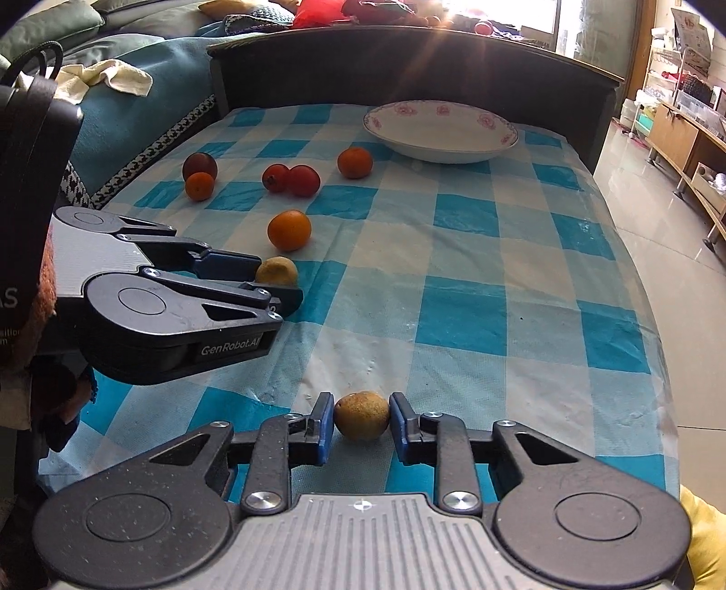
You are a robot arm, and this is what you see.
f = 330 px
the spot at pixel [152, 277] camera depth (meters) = 0.11
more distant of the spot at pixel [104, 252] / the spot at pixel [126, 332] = spot at pixel [104, 252]
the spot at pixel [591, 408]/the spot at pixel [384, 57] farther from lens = spot at pixel [384, 57]
